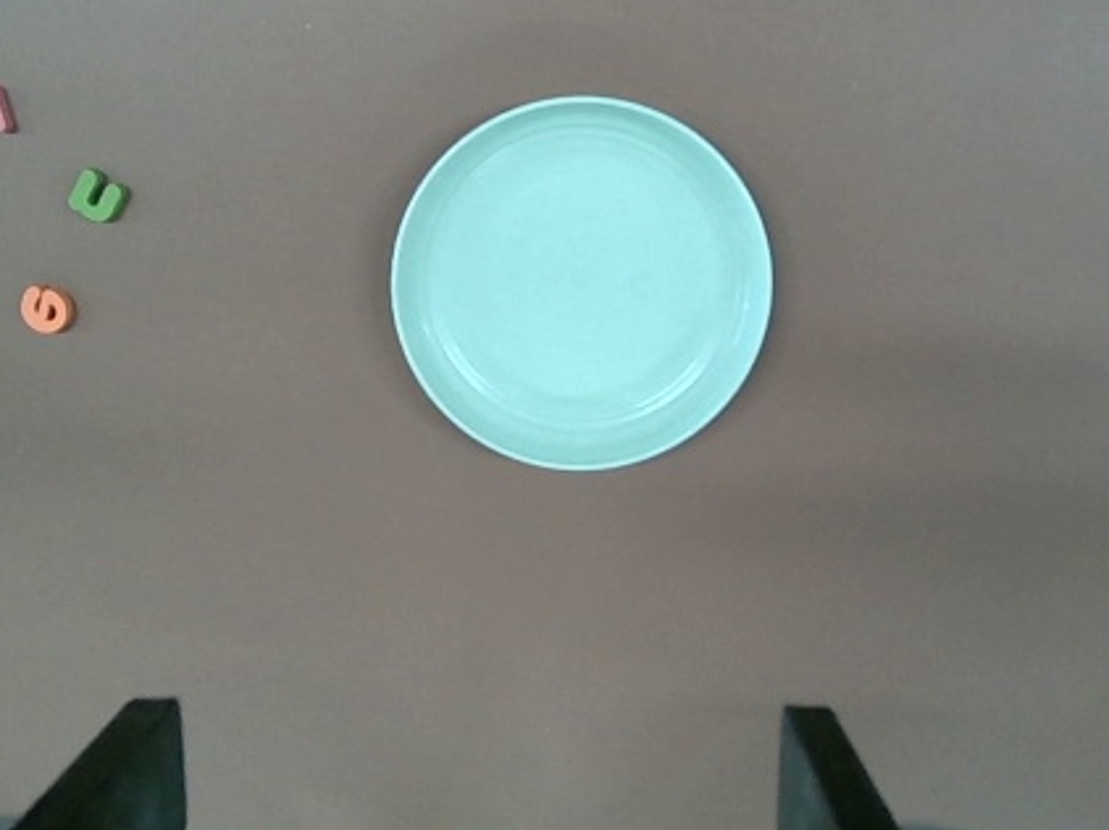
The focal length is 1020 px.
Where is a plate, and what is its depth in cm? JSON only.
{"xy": [584, 269], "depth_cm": 54.9}
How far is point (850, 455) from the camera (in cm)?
57.7
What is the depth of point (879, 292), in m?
0.552
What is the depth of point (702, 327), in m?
0.553
